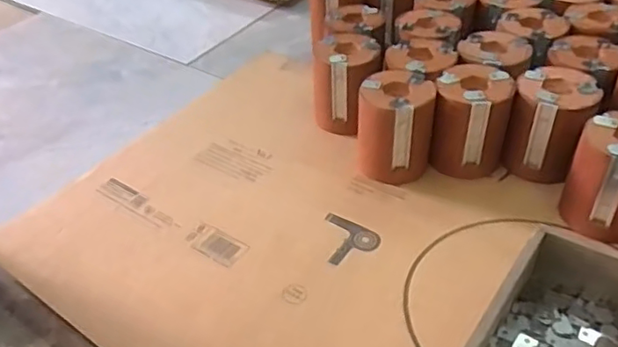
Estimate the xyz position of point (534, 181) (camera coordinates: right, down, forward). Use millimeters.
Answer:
(242, 9, 662)

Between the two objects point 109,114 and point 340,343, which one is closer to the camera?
point 340,343

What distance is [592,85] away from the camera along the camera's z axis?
2.041 ft

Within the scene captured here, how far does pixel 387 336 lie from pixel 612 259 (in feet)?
0.625

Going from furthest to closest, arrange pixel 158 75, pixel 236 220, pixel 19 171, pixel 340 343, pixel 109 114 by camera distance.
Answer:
pixel 158 75 > pixel 109 114 > pixel 19 171 > pixel 236 220 > pixel 340 343

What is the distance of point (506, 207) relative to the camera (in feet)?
2.101

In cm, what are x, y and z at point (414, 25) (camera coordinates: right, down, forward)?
(12.9, -18.3, 74.3)

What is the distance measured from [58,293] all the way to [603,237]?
523 millimetres

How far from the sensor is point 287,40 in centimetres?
94.6

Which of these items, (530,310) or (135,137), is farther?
(135,137)

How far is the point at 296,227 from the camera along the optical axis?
24.20 inches

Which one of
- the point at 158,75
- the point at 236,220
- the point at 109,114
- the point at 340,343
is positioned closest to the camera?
the point at 340,343

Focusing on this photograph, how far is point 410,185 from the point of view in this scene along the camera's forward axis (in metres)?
0.666

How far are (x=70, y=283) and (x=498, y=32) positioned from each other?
0.552 meters

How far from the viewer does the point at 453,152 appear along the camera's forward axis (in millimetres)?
647

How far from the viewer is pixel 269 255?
588 millimetres

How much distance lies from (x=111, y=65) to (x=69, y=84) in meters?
0.072

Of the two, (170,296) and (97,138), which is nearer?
(170,296)

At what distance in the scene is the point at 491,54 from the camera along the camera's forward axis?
67.7 cm

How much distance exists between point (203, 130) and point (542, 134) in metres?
0.392

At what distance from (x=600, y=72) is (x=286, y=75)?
0.399 m

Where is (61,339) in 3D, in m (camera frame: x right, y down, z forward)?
(-0.233, 0.157, 0.531)

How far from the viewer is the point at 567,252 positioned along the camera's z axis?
0.512 metres
